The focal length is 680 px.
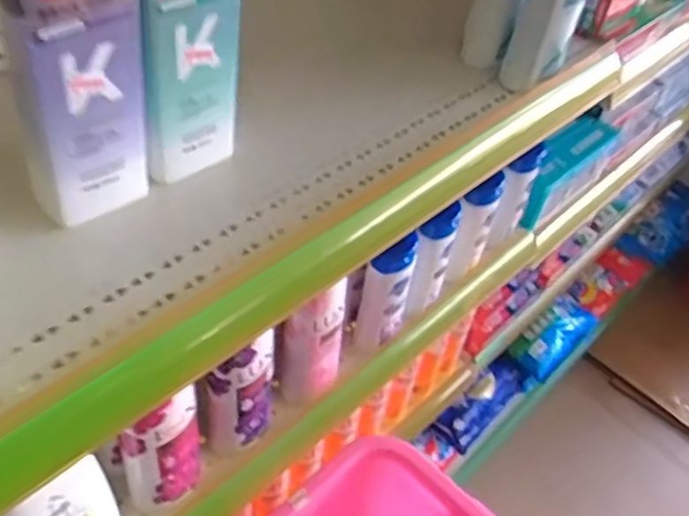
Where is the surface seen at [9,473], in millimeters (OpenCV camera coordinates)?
(-285, 182, 575)

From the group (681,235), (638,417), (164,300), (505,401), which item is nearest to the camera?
(164,300)

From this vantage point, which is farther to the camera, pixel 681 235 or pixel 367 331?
pixel 681 235

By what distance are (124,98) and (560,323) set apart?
4.344 feet

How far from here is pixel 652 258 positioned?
1911mm

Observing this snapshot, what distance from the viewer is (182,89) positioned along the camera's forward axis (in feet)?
1.568

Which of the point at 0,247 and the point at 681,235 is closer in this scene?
the point at 0,247

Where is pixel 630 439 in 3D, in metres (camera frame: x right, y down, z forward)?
(0.682, 0.430, 1.738)

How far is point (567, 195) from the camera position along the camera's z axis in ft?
3.307

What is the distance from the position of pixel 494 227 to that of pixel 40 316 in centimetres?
55.0

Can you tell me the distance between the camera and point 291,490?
895 millimetres

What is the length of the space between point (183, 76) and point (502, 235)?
54.5 cm

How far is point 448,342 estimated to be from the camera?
105.4 cm

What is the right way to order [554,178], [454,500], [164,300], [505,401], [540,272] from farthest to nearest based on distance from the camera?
[505,401]
[540,272]
[554,178]
[454,500]
[164,300]

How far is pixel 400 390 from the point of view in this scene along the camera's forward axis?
3.366 feet

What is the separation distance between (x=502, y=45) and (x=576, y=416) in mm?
1304

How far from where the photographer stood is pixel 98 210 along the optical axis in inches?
19.03

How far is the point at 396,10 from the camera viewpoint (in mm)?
781

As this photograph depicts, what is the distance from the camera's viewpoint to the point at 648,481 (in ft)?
5.540

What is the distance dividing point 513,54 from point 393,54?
0.153m

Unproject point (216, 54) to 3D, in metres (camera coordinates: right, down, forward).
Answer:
(-0.093, -0.148, 0.480)

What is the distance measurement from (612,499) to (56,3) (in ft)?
5.528

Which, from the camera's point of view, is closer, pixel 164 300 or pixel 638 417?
pixel 164 300
